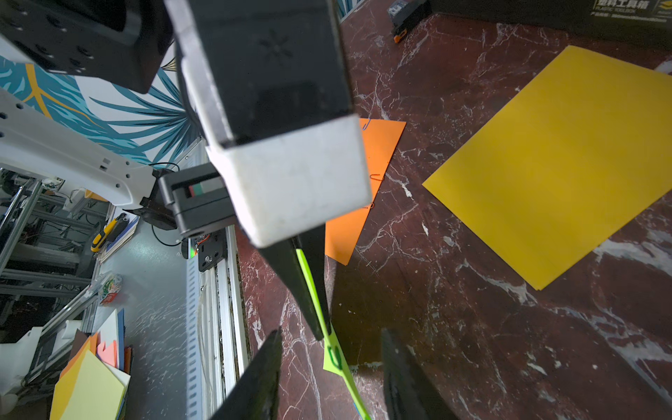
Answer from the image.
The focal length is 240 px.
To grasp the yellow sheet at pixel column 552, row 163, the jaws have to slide right.
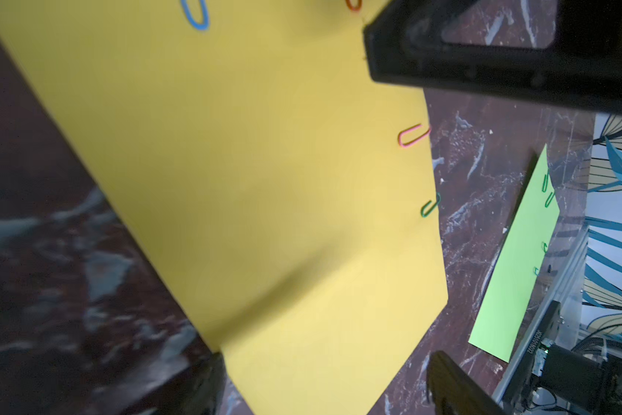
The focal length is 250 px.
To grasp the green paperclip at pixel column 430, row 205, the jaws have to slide right.
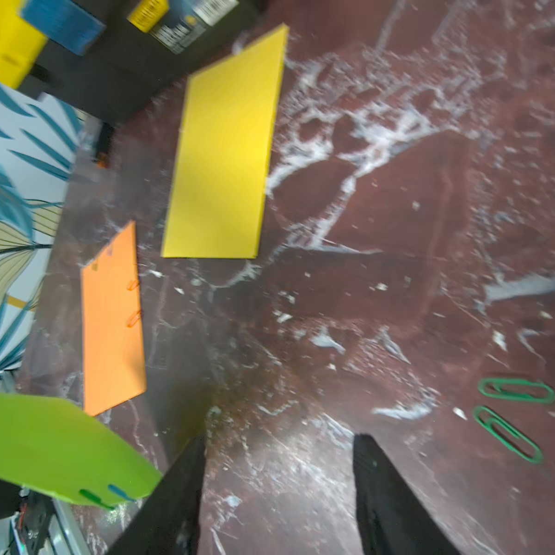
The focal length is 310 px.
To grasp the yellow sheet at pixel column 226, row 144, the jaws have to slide left.
